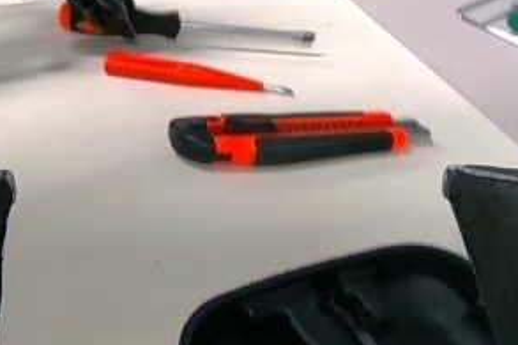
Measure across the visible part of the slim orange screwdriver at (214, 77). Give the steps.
Physical span ≈ 11.7 cm
Endpoints: (107, 61), (289, 89)
Span in the image = √((289 − 107)² + (89 − 61)²) = 184 px
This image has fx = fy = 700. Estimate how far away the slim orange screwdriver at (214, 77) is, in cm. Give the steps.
Distance from the camera = focal length × physical span / span in the image = 700 × 11.7 / 184 = 44.5 cm
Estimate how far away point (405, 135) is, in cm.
39.3
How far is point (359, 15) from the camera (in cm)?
55.0
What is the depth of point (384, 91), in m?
0.46
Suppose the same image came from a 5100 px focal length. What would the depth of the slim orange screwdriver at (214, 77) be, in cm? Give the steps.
Distance from the camera = focal length × physical span / span in the image = 5100 × 11.7 / 184 = 324.3 cm
